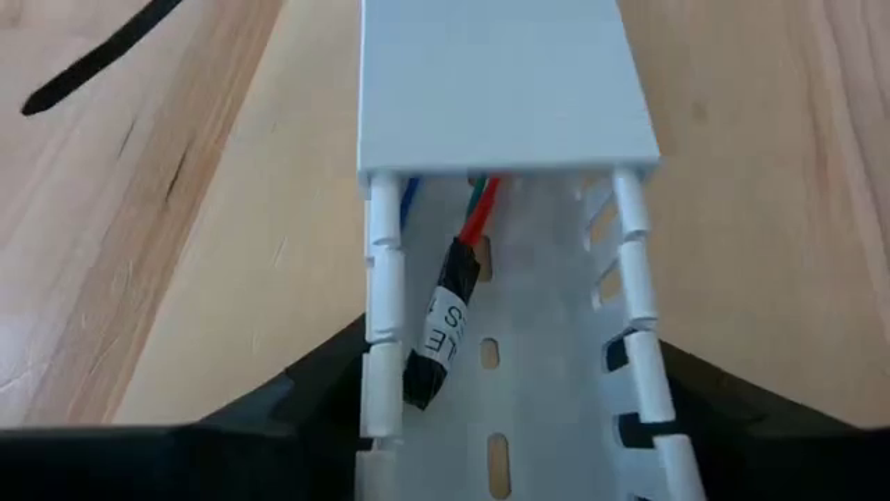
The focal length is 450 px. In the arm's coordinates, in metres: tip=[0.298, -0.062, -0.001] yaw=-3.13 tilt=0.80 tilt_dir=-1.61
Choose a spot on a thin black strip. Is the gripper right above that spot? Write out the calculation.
Thin black strip: at (47, 96)
Going straight down, the gripper lands at: (490, 334)
Error right in the picture: about -0.150 m
Error up in the picture: about 0.088 m
Picture right, in the arm's axes = (cos(yaw), sin(yaw)) = (cos(-3.13), sin(-3.13)) = (-1.000, -0.012)
Picture up, in the arm's axes = (-sin(yaw), cos(yaw)) = (0.012, -1.000)
Move = error right * picture right + error up * picture up = -0.150 * (-1.000, -0.012) + 0.088 * (0.012, -1.000) = (0.151, -0.086) m
Goal = tip + move = (0.298, -0.062) + (0.151, -0.086) = (0.449, -0.148) m
Distance to move = sqrt(0.151^2 + (-0.086)^2) = 0.174 m
Lined up (within 0.02 m)? 0.174 >= 0.02, so no
